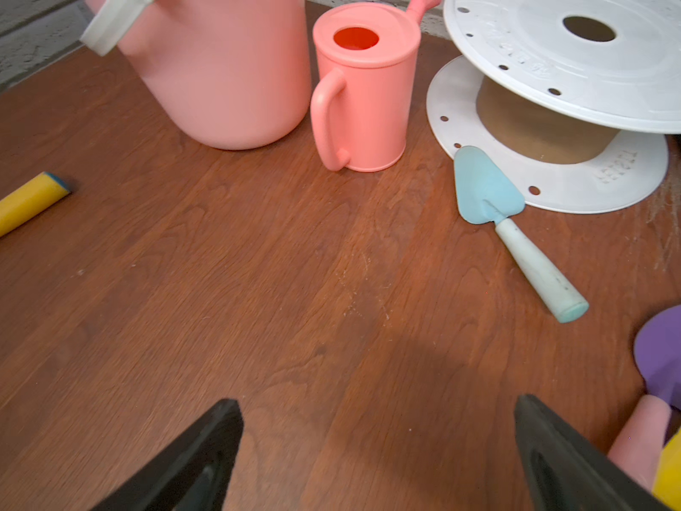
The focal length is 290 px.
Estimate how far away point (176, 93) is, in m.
0.266
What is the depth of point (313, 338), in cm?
24.2
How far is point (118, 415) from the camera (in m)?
0.213
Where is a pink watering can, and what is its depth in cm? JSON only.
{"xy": [365, 36], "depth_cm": 25.9}
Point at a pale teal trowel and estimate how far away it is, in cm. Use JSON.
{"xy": [490, 199], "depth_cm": 30.3}
